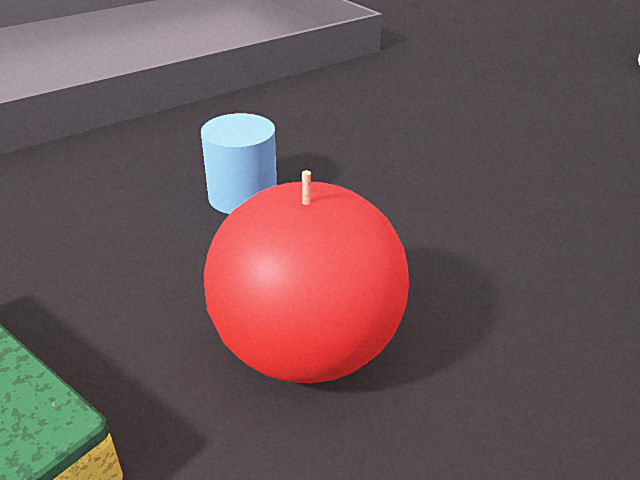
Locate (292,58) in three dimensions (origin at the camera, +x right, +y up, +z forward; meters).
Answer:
(-0.018, 0.120, 0.414)

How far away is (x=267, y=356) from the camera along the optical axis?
7.14 inches

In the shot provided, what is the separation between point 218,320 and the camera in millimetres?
188

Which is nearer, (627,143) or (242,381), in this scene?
(242,381)

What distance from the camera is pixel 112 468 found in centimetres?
17.2

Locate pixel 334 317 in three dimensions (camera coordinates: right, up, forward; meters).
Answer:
(0.004, -0.021, 0.174)

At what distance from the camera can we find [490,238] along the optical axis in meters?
0.275

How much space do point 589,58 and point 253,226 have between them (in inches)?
14.41

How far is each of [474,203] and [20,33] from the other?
373 millimetres

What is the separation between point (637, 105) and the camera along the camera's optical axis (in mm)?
388

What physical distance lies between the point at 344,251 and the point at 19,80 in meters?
0.318

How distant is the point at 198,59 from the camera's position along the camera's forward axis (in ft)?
1.223

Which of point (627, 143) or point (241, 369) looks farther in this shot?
point (627, 143)

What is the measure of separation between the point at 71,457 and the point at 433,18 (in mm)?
463

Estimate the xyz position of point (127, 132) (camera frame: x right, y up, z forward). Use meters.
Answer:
(-0.108, 0.060, 0.352)

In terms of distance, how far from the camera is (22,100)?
12.74 inches

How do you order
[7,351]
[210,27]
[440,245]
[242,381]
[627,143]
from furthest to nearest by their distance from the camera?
[210,27]
[627,143]
[440,245]
[242,381]
[7,351]

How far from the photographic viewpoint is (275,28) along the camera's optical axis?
487mm

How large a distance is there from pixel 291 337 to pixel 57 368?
0.091 meters

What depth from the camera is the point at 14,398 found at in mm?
169

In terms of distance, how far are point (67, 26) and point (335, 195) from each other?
1.270ft

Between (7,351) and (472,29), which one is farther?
(472,29)

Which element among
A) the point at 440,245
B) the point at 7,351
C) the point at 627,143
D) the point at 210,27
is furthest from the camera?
the point at 210,27
